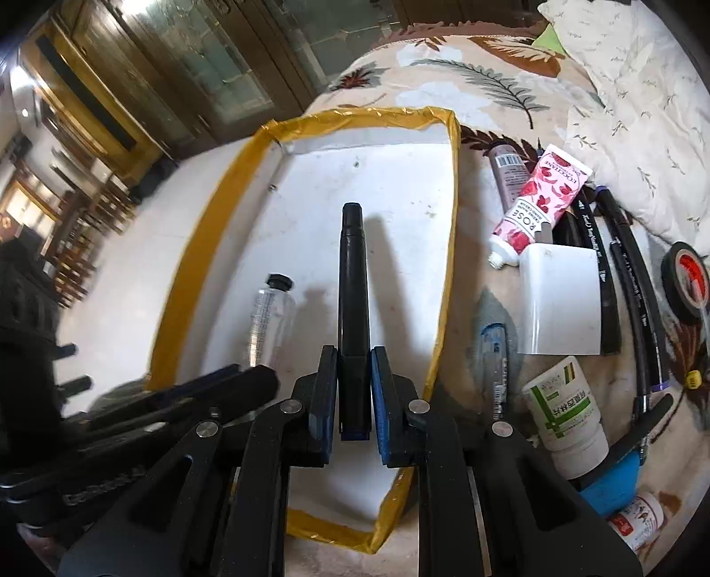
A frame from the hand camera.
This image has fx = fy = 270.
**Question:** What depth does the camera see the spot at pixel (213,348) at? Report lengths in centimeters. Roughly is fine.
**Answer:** Around 20 centimeters.

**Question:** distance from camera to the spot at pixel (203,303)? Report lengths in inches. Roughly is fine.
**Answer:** The spot at pixel (203,303) sits about 8 inches away.

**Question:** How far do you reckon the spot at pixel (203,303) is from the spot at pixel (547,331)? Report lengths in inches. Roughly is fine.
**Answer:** ~9 inches

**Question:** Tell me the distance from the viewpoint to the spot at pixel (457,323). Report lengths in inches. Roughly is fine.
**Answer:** Approximately 6 inches.

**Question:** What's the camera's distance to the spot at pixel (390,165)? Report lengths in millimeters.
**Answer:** It's 214 millimeters away.

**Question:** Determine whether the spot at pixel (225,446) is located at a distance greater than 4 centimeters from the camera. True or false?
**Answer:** true

